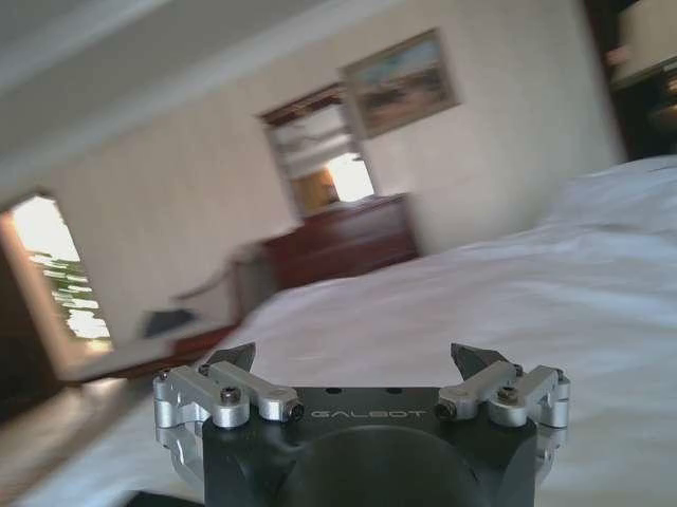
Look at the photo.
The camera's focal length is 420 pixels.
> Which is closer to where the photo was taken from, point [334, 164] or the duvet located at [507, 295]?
duvet located at [507, 295]
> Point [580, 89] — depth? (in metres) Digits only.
2.99
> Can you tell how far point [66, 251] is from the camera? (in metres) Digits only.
4.12
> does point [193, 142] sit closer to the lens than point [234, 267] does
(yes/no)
No
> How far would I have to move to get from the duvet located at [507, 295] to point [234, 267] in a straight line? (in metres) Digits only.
2.46
